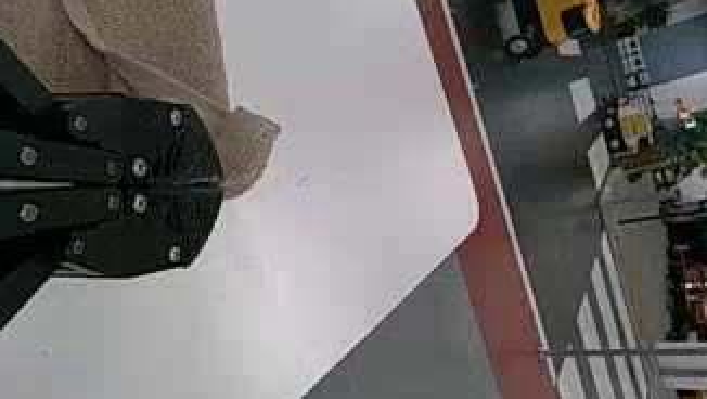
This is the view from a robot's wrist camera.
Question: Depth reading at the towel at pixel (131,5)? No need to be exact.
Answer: 27 cm

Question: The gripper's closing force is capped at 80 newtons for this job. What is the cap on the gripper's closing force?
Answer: The closing force is capped at 80 newtons.

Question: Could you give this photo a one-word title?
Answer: Grasping

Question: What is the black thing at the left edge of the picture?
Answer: A robot gripper

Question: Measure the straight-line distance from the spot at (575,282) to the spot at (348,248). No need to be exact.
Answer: 437 cm

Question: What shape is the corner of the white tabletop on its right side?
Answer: The corner is rounded.

